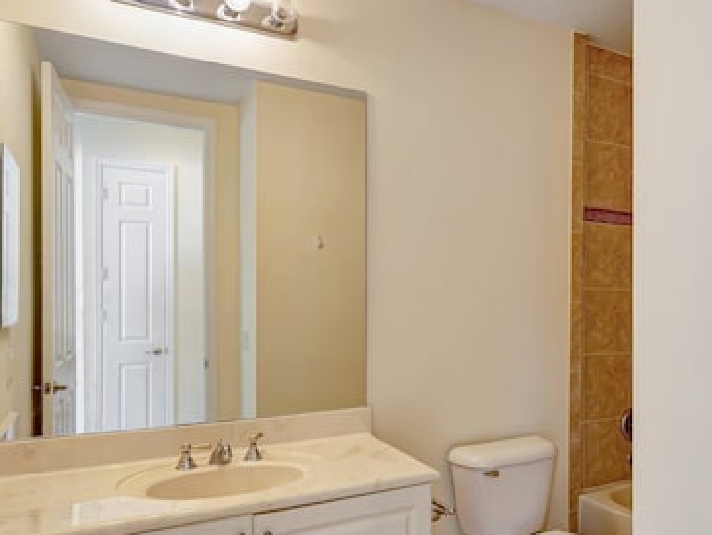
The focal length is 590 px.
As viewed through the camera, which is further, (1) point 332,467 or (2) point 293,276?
(2) point 293,276

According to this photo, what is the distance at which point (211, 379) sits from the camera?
206 centimetres

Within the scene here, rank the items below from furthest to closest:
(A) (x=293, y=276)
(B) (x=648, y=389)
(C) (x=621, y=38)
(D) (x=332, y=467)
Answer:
(C) (x=621, y=38), (A) (x=293, y=276), (D) (x=332, y=467), (B) (x=648, y=389)

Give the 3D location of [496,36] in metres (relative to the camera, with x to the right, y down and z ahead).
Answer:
(0.62, -0.99, 2.54)

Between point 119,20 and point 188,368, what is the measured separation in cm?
109

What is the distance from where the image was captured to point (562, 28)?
8.69ft

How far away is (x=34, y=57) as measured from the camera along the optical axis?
75.7 inches

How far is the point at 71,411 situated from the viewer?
6.22 feet

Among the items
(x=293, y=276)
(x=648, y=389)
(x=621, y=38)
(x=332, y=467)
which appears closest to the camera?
(x=648, y=389)

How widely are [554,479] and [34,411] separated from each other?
6.54 ft

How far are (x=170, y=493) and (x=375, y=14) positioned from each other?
5.94 ft

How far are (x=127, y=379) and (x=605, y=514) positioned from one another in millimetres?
1981

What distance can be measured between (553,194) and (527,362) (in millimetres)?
777

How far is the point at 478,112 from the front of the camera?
8.21 ft

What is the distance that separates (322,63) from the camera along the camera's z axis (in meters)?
2.25

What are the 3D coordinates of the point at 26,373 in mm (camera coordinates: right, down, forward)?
(-915, 310, 1850)

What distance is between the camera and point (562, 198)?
2.64 m

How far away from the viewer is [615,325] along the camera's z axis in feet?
8.99

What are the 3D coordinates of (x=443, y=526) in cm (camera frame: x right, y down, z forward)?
(37, 107, 234)

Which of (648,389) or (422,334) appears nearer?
(648,389)

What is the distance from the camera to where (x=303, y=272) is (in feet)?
7.24

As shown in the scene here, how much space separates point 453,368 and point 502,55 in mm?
1363

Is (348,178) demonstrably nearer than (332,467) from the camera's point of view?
No
